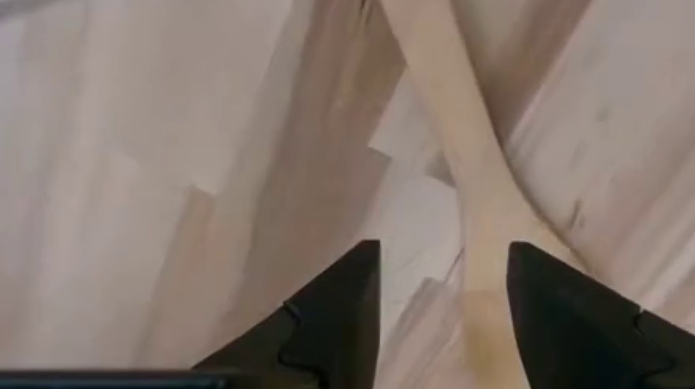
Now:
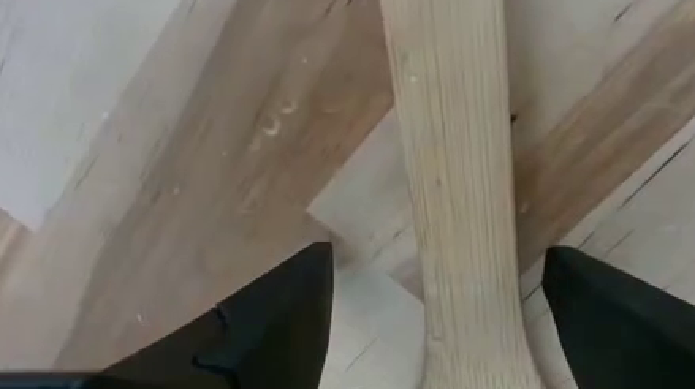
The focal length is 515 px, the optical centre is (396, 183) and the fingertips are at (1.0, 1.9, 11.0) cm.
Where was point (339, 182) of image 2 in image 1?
[383, 124]
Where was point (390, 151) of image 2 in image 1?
[409, 93]
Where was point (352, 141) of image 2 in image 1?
[385, 98]
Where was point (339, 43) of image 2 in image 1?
[365, 47]
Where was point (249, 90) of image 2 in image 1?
[323, 85]
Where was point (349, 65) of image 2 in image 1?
[373, 58]
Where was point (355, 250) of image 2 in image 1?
[401, 164]
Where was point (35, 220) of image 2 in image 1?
[214, 188]
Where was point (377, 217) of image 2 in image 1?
[408, 141]
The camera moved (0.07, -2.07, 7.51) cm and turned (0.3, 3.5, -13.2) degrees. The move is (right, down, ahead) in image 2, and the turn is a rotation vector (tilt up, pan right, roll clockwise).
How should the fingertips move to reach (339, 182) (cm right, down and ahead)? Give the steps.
Match in image 1: (383, 124)
Lens distortion: small
Without the rotation = (383, 124) rotated by (-0.3, -3.5, 13.2) degrees = (365, 122)
Shift in y = 122 − 182 = -60 px
Pixels from centre = 122 − 183 = -61 px
Depth = (focal length × move down − pixels from centre × move ahead) / shift = (515 × (-2.07) − (-61) × 7.51) / (-60) = (-1066.05 − (-458.11)) / (-60) = -607.94 / (-60) = 10.1 cm
Right of the camera = (x − centre x) × depth / focal length = (339 − 396) × 10.1 / 515 = -1.1 cm
Down from the camera = (y − centre y) × depth / focal length = (182 − 183) × 10.1 / 515 = 0.0 cm
From the fingertips = (right, down, depth) − fingertips = (-1.1, 0.0, 10.1) − (1.0, 1.9, 11.0) = (-2.1, -1.9, -0.9) cm
Would the fingertips close on that exact spot? no
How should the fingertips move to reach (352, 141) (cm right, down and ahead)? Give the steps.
Match in image 1: (385, 98)
Lens distortion: small
Without the rotation = (385, 98) rotated by (-0.3, -3.5, 13.2) degrees = (373, 97)
Shift in y = 97 − 141 = -44 px
Pixels from centre = 97 − 183 = -86 px
Depth = (focal length × move down − pixels from centre × move ahead) / shift = (515 × (-2.07) − (-86) × 7.51) / (-44) = (-1066.05 − (-645.86)) / (-44) = -420.19 / (-44) = 9.5 cm
Right of the camera = (x − centre x) × depth / focal length = (352 − 396) × 9.5 / 515 = -0.8 cm
Down from the camera = (y − centre y) × depth / focal length = (141 − 183) × 9.5 / 515 = -0.8 cm
From the fingertips = (right, down, depth) − fingertips = (-0.8, -0.8, 9.5) − (1.0, 1.9, 11.0) = (-1.8, -2.7, -1.5) cm
Would the fingertips close on that exact spot? no
